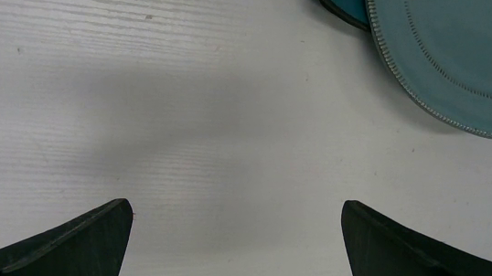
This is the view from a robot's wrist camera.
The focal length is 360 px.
(1) Going sideways, which direction moves the gripper toward the glossy blue-teal round plate at (457, 6): right or left?
1. right 2. left
Solution: 1
(2) Does the gripper undershoot the glossy blue-teal round plate at (457, 6) with its fingertips when it advances 300 millimetres in its pointing direction?
1. No 2. Yes
Solution: 1
